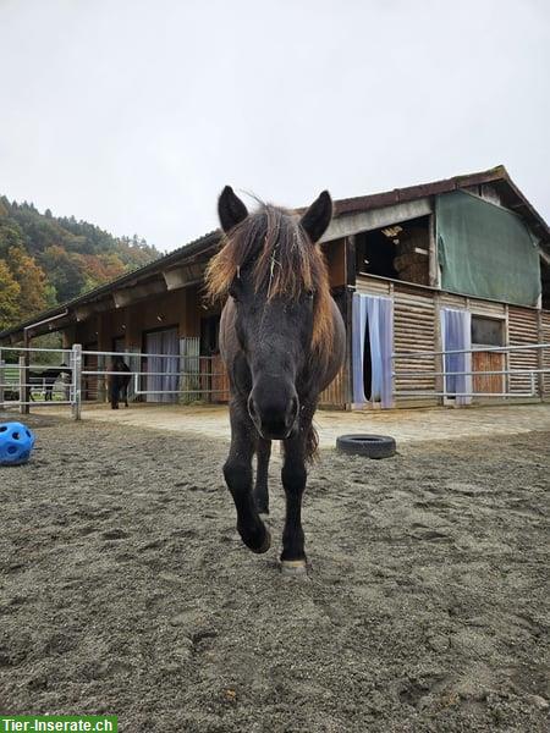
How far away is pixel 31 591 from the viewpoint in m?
1.79

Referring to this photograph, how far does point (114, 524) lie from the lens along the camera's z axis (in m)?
2.61

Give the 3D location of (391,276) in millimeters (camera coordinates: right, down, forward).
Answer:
(4120, -3171, 14703)

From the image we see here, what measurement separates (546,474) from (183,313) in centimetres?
1140

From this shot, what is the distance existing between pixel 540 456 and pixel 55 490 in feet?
16.5

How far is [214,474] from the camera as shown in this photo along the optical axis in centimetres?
392

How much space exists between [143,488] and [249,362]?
7.16 ft

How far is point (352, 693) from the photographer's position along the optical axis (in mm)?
1219

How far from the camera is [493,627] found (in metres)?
1.57

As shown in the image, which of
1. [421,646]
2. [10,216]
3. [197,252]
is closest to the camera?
[421,646]

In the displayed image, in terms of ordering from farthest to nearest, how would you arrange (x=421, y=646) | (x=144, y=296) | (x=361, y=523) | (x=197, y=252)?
(x=144, y=296) > (x=197, y=252) > (x=361, y=523) > (x=421, y=646)

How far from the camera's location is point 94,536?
2.40m

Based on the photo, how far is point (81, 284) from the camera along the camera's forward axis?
59.7 m

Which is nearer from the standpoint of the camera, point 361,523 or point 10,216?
point 361,523

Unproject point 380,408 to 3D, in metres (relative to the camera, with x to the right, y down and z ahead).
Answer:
(2.63, 1.05, 10.35)

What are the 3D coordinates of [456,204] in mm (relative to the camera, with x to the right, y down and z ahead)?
(5365, -4787, 12312)

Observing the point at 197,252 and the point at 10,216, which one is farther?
the point at 10,216

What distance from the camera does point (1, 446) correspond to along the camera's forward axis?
4293 mm

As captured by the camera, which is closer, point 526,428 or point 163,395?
point 526,428

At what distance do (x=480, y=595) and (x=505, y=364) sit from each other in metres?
13.5

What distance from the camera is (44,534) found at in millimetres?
2449

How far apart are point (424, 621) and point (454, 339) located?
11.8 metres

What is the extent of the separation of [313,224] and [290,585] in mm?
1796
